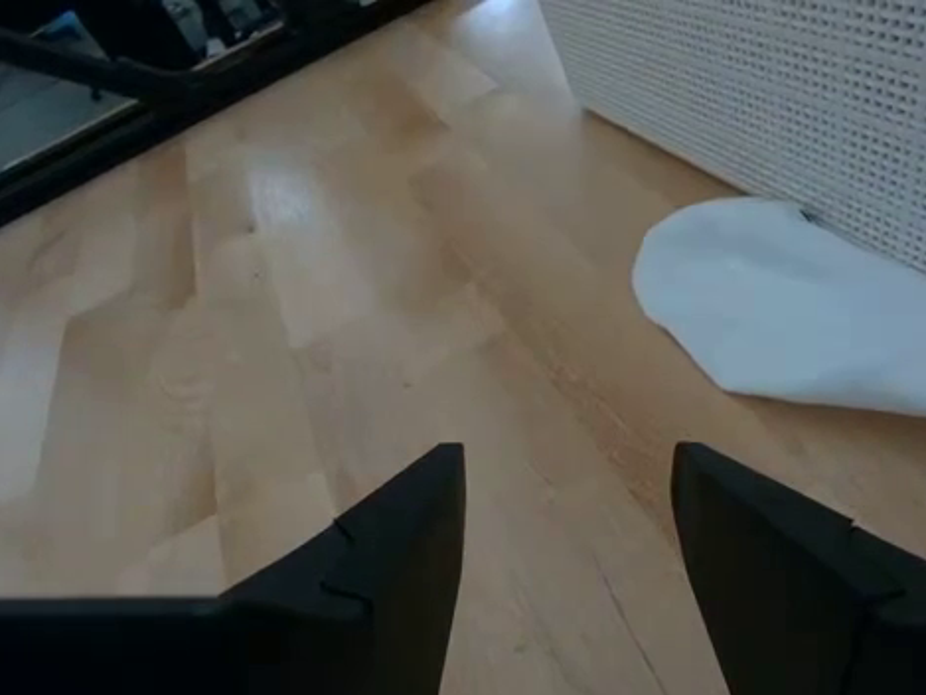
- What is the lateral distance, with direction, from the gripper tips to the plain white fabric garment @ (810, 322)?
- right by 8.1 cm
- How far ahead of the fingertips is the plain white fabric garment @ (810, 322), measured along the gripper's pointing direction?
- approx. 9.3 cm
